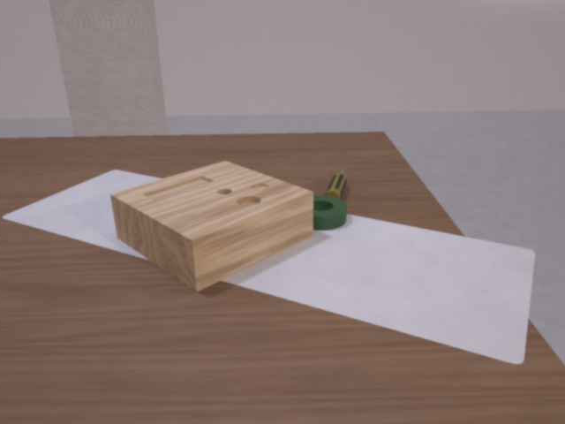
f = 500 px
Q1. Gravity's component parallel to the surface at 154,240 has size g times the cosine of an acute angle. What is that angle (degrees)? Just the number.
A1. 0

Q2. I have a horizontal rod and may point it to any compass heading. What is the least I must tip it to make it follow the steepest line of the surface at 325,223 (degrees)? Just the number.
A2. 90

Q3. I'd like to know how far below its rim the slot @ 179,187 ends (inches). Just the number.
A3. 0.2

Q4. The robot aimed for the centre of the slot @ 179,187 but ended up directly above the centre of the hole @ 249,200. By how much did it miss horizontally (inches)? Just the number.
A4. 3.8

